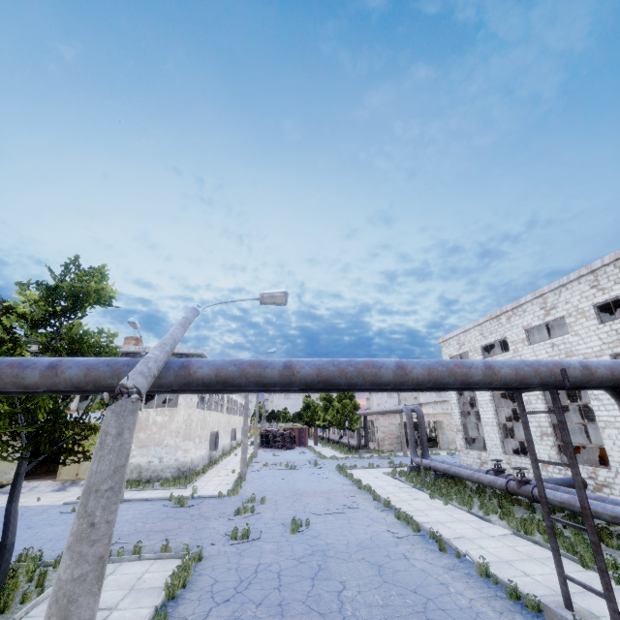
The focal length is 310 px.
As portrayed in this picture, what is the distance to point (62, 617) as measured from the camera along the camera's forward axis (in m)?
3.08

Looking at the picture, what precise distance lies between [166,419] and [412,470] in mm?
20508

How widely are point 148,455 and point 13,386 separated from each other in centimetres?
2252

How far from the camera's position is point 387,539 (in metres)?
11.6

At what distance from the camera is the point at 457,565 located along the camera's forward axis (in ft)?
31.0

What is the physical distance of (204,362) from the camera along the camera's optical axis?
226 inches

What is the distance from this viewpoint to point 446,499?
16062 mm

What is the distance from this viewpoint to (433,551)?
10461 millimetres

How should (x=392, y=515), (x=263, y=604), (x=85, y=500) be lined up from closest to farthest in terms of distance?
(x=85, y=500)
(x=263, y=604)
(x=392, y=515)

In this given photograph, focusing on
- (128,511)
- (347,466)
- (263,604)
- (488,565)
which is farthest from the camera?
(347,466)

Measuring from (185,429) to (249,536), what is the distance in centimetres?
1504

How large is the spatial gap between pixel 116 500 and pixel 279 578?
758cm

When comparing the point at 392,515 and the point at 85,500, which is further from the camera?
the point at 392,515

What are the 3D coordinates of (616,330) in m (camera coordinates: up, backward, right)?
(-0.97, -14.48, 14.33)

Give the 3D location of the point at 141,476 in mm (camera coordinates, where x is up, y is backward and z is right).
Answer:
(-12620, -23547, -12767)

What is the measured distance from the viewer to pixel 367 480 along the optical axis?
22.8m

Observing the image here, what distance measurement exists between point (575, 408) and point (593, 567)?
85.1 feet

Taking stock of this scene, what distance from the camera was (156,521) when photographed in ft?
46.8

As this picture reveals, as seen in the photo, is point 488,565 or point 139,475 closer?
point 488,565

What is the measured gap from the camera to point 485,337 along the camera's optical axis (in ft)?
76.8

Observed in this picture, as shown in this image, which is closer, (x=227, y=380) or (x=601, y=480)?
(x=227, y=380)

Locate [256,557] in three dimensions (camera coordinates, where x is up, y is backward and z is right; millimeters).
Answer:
(-8203, -10273, -1782)

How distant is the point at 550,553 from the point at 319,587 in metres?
7.84
